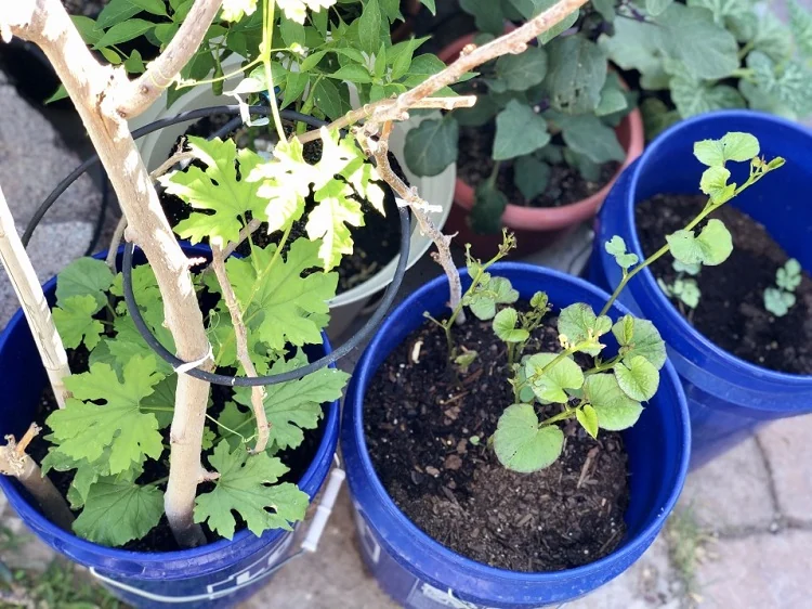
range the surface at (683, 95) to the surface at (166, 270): 0.775 meters
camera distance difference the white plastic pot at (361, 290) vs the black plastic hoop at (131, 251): 0.318 meters
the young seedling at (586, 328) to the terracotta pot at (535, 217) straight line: 0.374 meters
